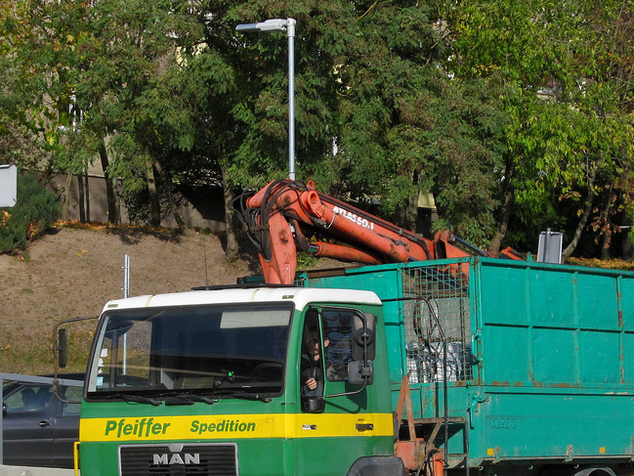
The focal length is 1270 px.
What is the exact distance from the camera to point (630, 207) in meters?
34.5

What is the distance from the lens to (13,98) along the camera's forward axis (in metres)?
30.3

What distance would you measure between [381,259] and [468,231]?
55.3ft

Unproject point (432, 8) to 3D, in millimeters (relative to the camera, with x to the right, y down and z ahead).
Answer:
(2826, -5633, 31268)

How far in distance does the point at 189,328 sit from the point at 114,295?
1936 cm

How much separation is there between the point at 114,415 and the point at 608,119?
24054 millimetres

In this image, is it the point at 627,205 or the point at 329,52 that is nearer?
the point at 329,52

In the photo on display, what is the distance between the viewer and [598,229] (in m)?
37.9

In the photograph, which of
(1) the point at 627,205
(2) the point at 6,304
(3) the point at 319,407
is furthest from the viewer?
(1) the point at 627,205

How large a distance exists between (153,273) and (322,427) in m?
20.9

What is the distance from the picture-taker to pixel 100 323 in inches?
416

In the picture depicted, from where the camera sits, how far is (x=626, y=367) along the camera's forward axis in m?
13.1

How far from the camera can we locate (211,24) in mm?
29707

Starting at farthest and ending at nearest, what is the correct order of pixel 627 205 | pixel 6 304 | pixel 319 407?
pixel 627 205 > pixel 6 304 > pixel 319 407

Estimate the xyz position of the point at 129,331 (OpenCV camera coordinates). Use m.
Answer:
(-1.54, 0.77, 10.33)

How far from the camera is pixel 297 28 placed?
2781 centimetres

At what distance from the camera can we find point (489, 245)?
1376 inches

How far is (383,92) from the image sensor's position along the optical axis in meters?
29.7

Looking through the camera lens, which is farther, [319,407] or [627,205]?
[627,205]

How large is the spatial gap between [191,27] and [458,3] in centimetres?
707

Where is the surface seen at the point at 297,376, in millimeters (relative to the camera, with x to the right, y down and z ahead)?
(-152, 1075, 9787)

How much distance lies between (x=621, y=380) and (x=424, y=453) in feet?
9.67

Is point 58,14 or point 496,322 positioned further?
point 58,14
